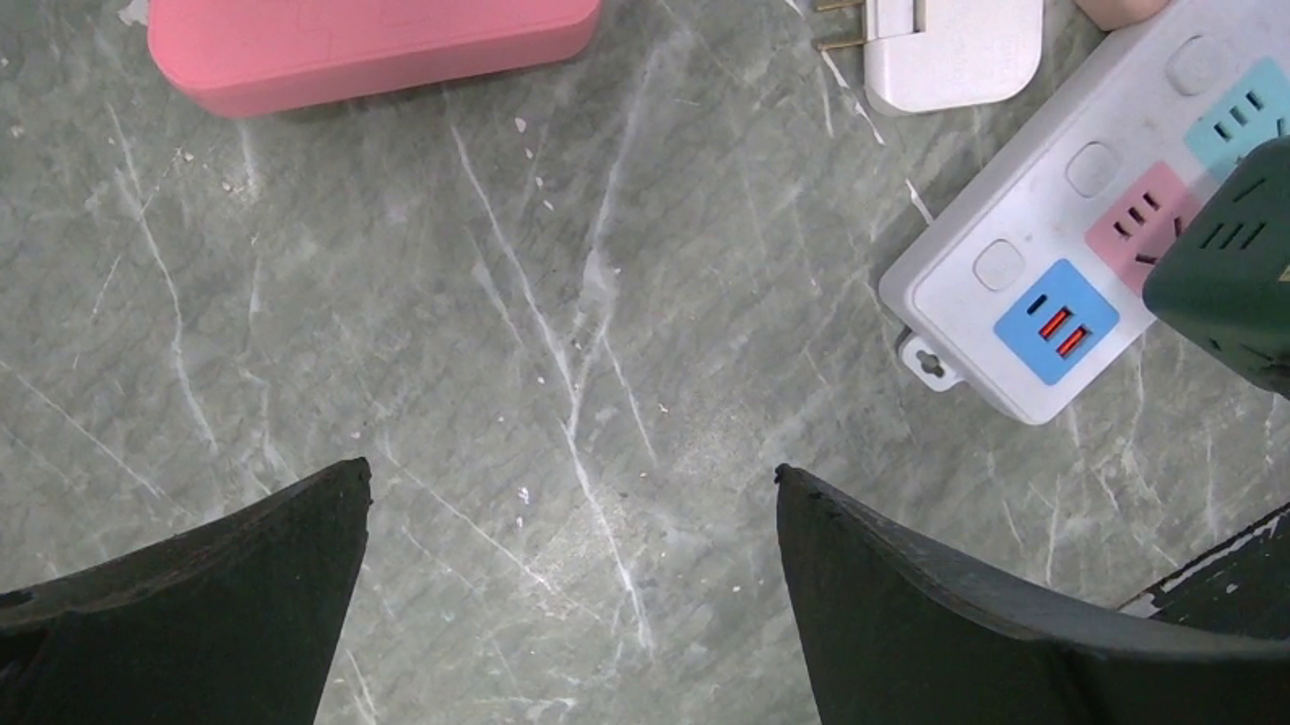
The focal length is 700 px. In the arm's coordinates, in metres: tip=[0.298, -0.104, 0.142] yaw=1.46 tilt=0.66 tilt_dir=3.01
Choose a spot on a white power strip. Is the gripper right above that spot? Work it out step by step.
White power strip: at (1009, 288)
Going straight down, the gripper lands at: (578, 363)
Offset right in the image ≈ 0.150 m
Offset up in the image ≈ 0.033 m
Image right, in the arm's axes = (cos(yaw), sin(yaw)) = (cos(1.46), sin(1.46)) = (0.111, 0.994)
Image up, in the arm's axes = (-sin(yaw), cos(yaw)) = (-0.994, 0.111)
Move = offset right × image right + offset up × image up = 0.150 × (0.111, 0.994) + 0.033 × (-0.994, 0.111) = (-0.016, 0.153) m
New position = tip + move = (0.298, -0.104) + (-0.016, 0.153) = (0.282, 0.049) m
Distance to move = √((-0.016)² + 0.153²) = 0.154 m
Lined up (within 0.02 m)? 0.154 ≥ 0.02, so no
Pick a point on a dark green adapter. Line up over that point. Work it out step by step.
Dark green adapter: at (1216, 291)
Going straight down, the gripper lands at: (578, 363)
Offset right in the image ≈ 0.160 m
Offset up in the image ≈ 0.038 m
Image right, in the arm's axes = (cos(yaw), sin(yaw)) = (cos(1.46), sin(1.46)) = (0.111, 0.994)
Image up, in the arm's axes = (-sin(yaw), cos(yaw)) = (-0.994, 0.111)
Move = offset right × image right + offset up × image up = 0.160 × (0.111, 0.994) + 0.038 × (-0.994, 0.111) = (-0.020, 0.163) m
New position = tip + move = (0.298, -0.104) + (-0.020, 0.163) = (0.278, 0.059) m
Distance to move = √((-0.020)² + 0.163²) = 0.164 m
Lined up already (within 0.02 m)? 0.164 ≥ 0.02, so no
